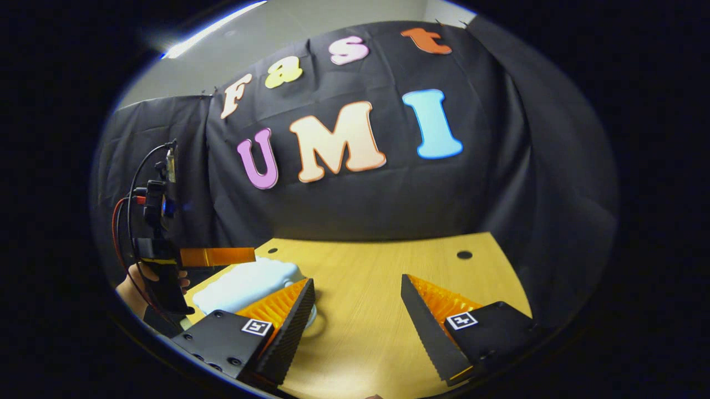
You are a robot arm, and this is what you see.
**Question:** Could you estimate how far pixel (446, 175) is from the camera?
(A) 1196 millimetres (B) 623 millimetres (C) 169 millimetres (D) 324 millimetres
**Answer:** B

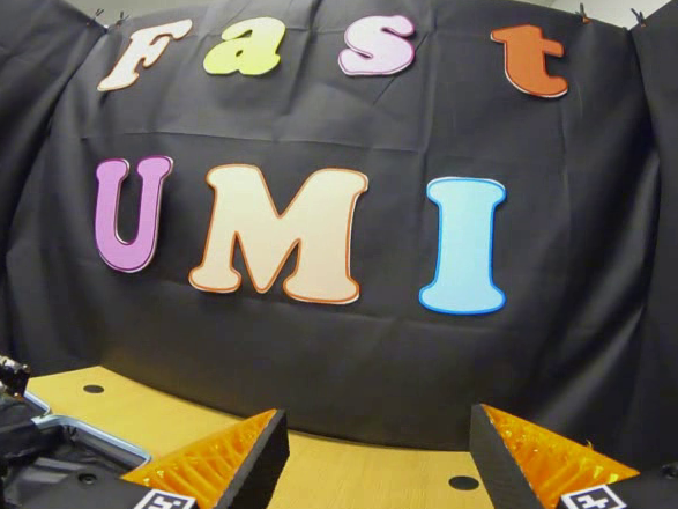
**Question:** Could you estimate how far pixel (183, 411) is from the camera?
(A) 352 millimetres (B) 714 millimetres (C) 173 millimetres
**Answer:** B

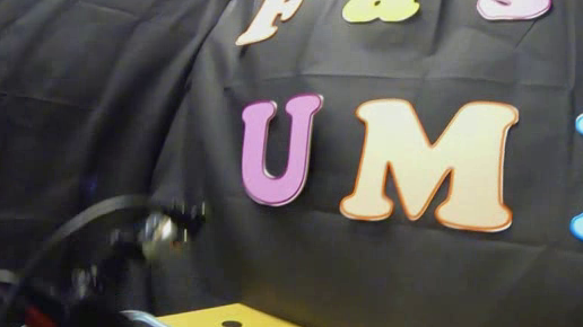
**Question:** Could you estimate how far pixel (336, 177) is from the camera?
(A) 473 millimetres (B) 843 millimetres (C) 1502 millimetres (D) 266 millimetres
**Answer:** B

